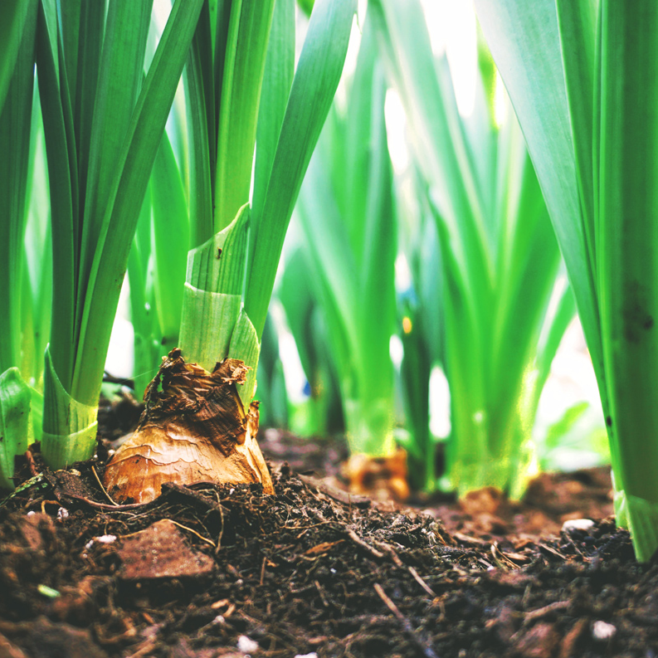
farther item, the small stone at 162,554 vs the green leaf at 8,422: The green leaf.
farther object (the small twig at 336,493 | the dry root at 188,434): The small twig.
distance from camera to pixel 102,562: 5.7 inches.
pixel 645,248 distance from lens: 5.3 inches.
